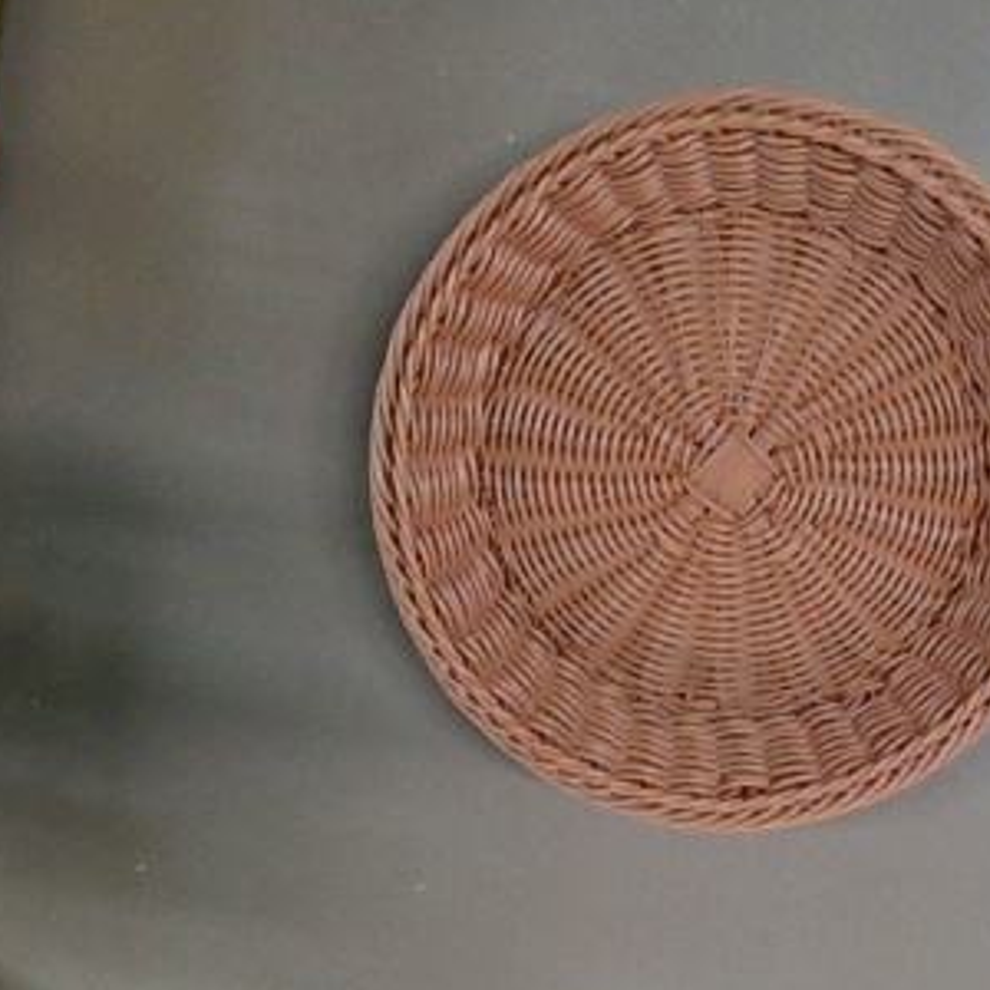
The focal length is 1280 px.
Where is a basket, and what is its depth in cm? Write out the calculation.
Location: (740, 433)
Opposite edges: (739, 94), (739, 826)
Apparent size = 826 - 94 = 732 px
Real size ≈ 29.1 cm
Distance = focal length * real size / apparent size = 1280 * 29.1 / 732 = 50.9 cm
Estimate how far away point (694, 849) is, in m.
0.611
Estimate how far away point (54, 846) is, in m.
0.616
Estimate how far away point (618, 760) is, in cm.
55.8
